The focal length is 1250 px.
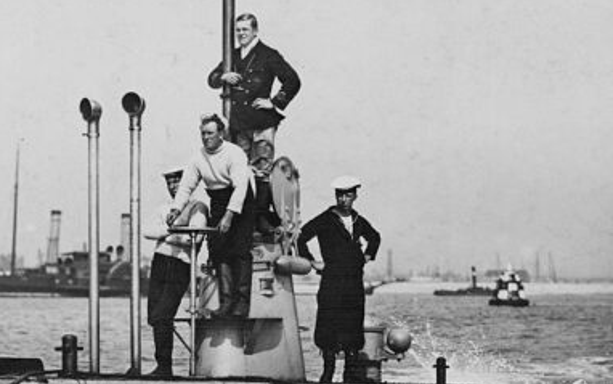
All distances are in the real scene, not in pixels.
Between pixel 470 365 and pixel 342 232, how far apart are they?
71.6 feet

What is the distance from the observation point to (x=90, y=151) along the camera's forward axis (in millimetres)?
12709

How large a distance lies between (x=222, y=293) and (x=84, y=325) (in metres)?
48.4

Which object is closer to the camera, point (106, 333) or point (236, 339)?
point (236, 339)

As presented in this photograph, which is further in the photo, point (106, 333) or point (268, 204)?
point (106, 333)

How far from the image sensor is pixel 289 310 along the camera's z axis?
46.2 ft

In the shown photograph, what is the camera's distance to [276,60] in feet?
46.3

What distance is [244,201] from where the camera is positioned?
1339cm

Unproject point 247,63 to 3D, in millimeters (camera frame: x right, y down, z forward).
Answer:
(-664, -1452, 14156)

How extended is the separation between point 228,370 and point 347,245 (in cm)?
229

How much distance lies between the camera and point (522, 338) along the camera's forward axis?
53.6 meters

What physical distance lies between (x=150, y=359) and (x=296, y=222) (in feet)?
75.8

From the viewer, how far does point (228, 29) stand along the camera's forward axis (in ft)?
46.4

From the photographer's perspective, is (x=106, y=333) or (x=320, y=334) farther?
(x=106, y=333)

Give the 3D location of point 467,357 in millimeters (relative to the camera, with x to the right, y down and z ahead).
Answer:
(5136, 5269, 39921)

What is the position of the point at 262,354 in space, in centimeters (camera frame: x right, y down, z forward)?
(-49, 180, 1384)

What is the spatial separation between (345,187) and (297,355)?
7.10ft

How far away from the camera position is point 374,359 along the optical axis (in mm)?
15153

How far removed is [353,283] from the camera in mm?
14943

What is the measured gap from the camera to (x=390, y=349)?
50.1 feet

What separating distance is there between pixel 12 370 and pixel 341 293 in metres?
4.29
